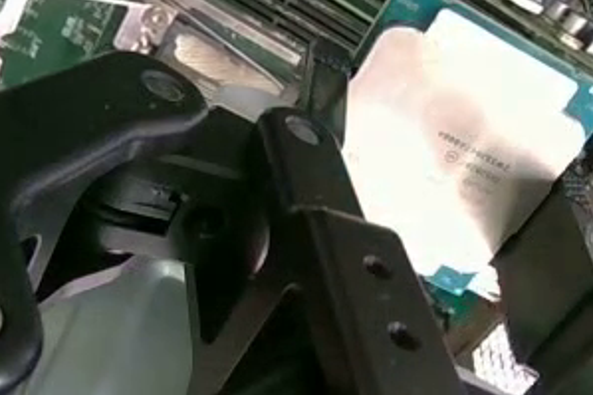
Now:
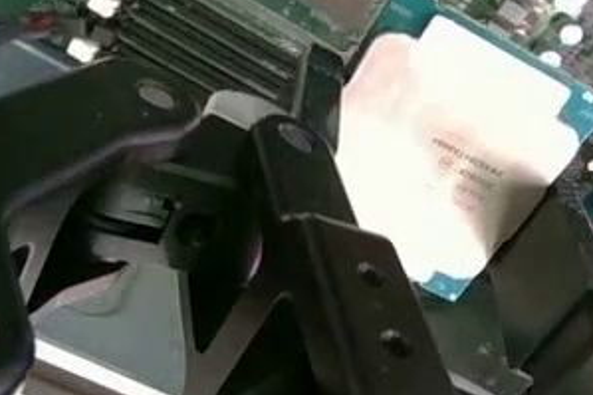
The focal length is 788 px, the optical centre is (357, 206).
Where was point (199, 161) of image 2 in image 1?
on the gripper
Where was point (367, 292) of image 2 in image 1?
on the gripper
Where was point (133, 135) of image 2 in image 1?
on the gripper
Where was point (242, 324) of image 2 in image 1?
on the gripper
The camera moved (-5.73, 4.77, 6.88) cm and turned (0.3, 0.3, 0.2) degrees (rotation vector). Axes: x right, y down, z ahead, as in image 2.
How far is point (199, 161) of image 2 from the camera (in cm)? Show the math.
Match in image 1: it moves with the camera, so can't triangulate
Depth by eye ≈ 10.9 cm
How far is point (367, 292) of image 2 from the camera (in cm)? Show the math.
Match in image 1: it moves with the camera, so can't triangulate
Depth by eye ≈ 8.5 cm
